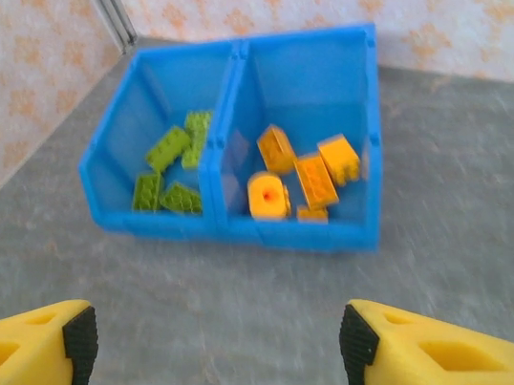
Query: Can the hand, opened 60cm, get around the bin? Write 1 for yes and 0 for no.
Result: 1
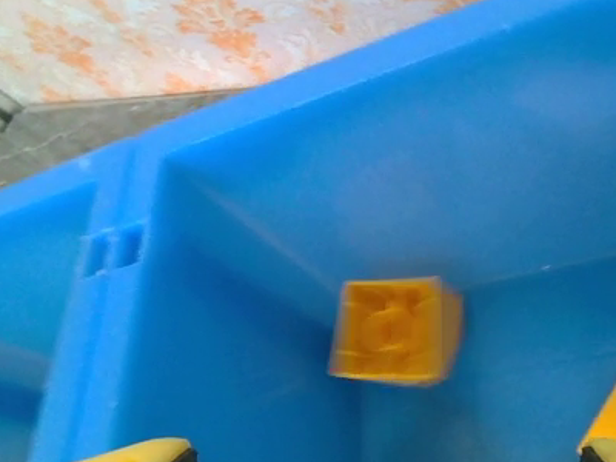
Query: Can the hand, opened 3cm, get around the single orange brick? Write 1 for yes and 0 for no.
Result: 0
